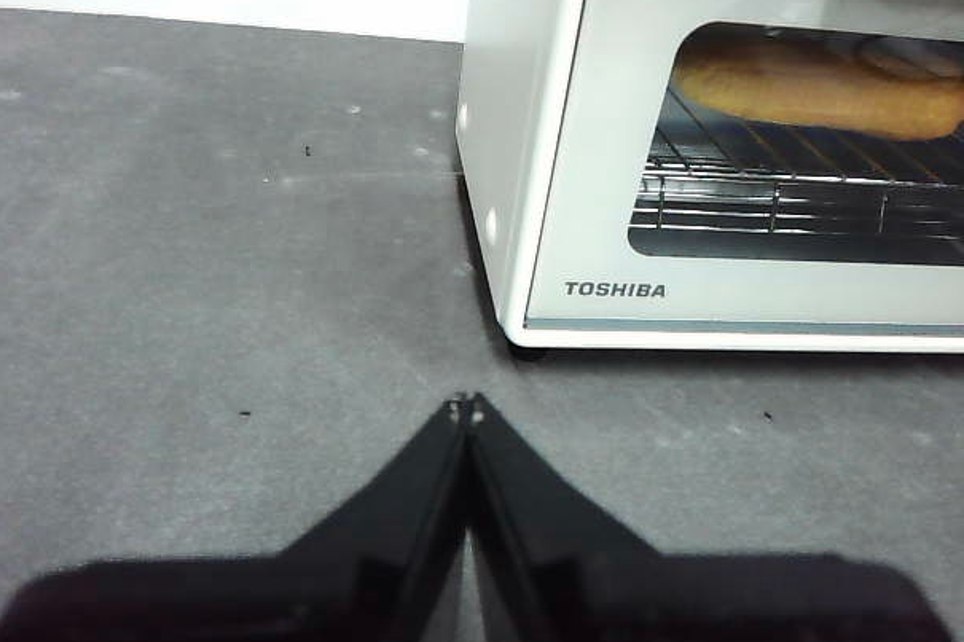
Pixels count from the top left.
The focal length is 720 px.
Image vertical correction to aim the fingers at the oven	up
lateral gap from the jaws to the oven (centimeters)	right: 7.4
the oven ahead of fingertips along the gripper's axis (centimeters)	12.9
